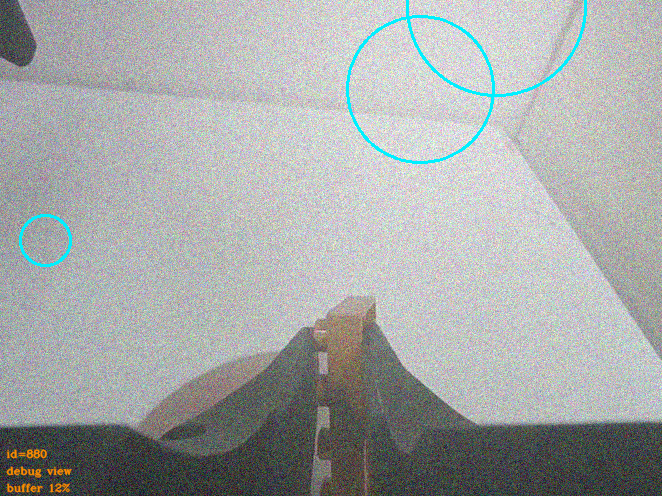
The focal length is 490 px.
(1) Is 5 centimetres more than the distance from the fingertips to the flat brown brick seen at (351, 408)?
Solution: yes
